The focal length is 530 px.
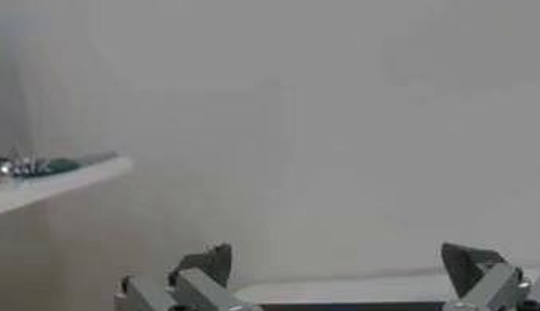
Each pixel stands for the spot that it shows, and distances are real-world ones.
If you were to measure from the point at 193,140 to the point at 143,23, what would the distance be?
180mm

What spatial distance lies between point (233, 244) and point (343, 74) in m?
0.292

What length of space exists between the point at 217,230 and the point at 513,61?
1.525 feet

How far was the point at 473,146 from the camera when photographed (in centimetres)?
65.9

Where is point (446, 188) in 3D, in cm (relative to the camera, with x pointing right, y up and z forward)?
(23.2, -4.3, 67.8)

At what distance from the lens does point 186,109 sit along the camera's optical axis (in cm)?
75.9

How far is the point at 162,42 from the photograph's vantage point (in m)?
0.751

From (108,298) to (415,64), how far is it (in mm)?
585

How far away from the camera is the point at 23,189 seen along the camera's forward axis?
506 mm

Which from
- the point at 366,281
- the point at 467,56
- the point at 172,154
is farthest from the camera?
the point at 172,154

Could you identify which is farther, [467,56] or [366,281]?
[366,281]

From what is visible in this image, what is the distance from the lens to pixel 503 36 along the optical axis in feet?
2.048

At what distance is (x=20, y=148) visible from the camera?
0.847m

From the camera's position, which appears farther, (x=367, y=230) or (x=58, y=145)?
(x=58, y=145)

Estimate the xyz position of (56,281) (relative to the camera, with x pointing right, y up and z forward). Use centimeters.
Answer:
(-33.6, -19.8, 87.1)

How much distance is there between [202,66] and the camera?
0.741m

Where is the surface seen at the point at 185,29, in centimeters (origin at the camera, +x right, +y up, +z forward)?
(-11.7, 17.6, 73.8)

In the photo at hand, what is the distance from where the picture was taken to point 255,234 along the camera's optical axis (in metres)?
0.765

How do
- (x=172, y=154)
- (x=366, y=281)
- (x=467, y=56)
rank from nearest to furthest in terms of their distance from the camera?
1. (x=467, y=56)
2. (x=366, y=281)
3. (x=172, y=154)

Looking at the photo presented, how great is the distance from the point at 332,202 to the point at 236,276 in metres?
0.185

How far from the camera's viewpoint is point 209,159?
0.763 metres

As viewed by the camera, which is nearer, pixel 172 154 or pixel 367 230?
pixel 367 230

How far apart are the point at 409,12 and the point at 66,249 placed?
627mm
